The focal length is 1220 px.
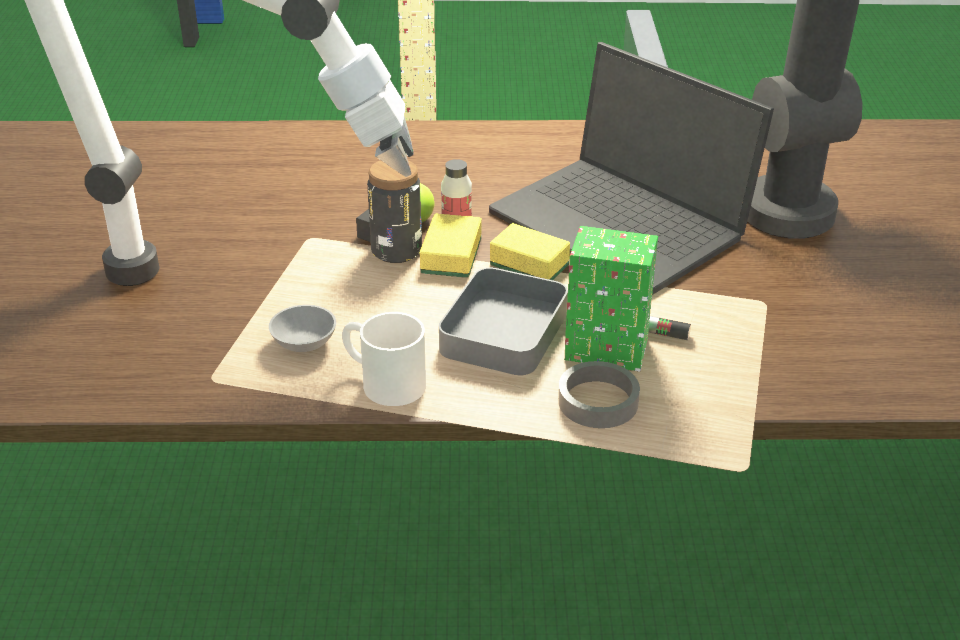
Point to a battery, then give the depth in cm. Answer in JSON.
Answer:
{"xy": [669, 328], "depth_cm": 150.7}

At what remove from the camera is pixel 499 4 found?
4044 mm

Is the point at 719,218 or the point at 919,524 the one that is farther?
the point at 919,524

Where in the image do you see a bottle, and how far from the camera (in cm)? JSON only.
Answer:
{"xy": [456, 189], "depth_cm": 167.2}

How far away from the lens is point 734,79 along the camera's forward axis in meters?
3.576

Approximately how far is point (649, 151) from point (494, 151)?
0.880 feet

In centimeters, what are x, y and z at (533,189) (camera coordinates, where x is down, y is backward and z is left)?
(-19.2, -179.3, -7.9)

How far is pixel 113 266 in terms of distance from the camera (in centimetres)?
159.0

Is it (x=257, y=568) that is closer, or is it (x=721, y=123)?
(x=721, y=123)

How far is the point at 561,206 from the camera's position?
1754 mm

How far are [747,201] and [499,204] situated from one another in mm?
349

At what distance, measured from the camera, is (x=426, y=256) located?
1616 mm

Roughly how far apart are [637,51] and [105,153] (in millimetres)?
1941

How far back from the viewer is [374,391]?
1407 mm

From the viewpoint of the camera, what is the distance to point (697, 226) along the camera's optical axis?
170.8cm

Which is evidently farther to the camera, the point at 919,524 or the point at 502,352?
the point at 919,524

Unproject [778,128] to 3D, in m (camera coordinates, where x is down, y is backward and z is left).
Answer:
(-0.256, -1.631, -0.399)

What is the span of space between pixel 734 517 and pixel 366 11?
2445 millimetres

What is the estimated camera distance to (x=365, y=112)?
1.405m
